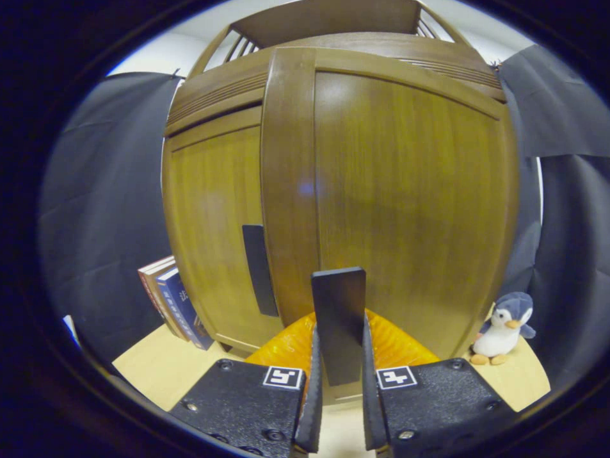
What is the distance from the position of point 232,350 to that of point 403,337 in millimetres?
569

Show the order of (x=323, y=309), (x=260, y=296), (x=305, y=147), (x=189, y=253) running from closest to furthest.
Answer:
(x=323, y=309)
(x=305, y=147)
(x=260, y=296)
(x=189, y=253)

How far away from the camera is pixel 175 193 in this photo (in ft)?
1.022

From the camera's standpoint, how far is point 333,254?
6.33 inches

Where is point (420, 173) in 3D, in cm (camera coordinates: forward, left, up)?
(13.6, -8.8, 5.1)

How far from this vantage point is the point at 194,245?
32.5 cm

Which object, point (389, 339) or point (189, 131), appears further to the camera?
point (189, 131)

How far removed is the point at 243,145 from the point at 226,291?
268 millimetres

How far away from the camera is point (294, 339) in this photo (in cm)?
10.3

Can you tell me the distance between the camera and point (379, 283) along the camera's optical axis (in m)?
0.163

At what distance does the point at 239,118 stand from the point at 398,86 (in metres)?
0.219

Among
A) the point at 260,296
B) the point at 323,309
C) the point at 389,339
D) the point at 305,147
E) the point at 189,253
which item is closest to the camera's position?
the point at 389,339

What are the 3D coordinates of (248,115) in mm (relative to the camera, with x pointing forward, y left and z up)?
(241, 88, 180)

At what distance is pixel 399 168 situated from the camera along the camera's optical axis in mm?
138

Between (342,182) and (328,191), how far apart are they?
0.043 ft

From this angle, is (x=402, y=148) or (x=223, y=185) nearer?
(x=402, y=148)

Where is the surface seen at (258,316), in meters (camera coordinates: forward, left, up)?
(0.322, 0.087, -0.171)

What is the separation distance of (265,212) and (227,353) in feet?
1.803

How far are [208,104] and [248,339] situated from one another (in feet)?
1.679

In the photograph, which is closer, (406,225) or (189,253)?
(406,225)

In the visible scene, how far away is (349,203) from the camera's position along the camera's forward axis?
151 millimetres

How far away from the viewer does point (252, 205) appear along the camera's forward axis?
26.8 centimetres

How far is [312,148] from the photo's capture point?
144 mm
